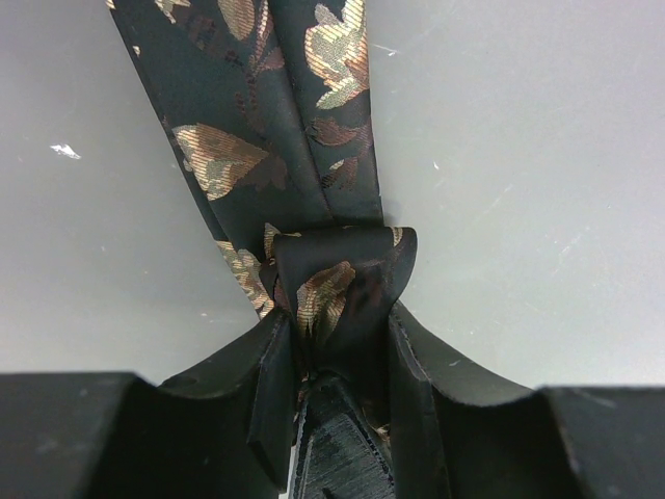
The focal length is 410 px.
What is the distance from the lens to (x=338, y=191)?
11.5 cm

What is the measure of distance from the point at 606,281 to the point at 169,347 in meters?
0.173

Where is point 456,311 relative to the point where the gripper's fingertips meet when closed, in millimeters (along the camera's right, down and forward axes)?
(46, 5, 11)

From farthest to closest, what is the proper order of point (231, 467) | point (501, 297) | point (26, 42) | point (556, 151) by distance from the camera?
point (501, 297), point (556, 151), point (26, 42), point (231, 467)

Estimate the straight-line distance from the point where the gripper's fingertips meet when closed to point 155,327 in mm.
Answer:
70

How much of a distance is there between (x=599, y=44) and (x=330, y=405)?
0.413 ft

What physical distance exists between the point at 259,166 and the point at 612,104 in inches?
3.99

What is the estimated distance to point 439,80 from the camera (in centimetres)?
10.7

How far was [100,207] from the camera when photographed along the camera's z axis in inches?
4.71

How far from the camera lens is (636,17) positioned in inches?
4.00

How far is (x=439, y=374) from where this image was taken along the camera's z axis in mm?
77

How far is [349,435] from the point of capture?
12.7cm

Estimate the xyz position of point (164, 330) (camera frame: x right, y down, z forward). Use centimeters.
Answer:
(-6.5, 3.0, 15.2)

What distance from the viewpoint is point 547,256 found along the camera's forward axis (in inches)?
5.79

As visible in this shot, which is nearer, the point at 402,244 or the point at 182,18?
the point at 182,18

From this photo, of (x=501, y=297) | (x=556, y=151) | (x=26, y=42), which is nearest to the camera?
(x=26, y=42)

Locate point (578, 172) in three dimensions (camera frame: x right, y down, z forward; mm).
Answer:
(76, -25, 127)

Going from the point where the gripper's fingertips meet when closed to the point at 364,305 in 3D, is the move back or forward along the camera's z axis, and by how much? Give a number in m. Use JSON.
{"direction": "back", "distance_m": 0.029}

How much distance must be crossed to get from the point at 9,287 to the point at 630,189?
0.685 feet

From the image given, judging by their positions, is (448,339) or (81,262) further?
(448,339)

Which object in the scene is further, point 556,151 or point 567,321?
point 567,321

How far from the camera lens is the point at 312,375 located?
0.127 m

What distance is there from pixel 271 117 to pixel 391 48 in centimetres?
3.5

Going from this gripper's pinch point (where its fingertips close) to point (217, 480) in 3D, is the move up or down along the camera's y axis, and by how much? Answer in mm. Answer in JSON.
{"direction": "down", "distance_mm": 17}

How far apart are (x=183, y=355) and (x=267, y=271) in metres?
0.064

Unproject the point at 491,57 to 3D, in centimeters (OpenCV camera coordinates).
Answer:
(4.0, -5.0, 10.4)

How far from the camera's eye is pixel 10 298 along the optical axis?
13.7 cm
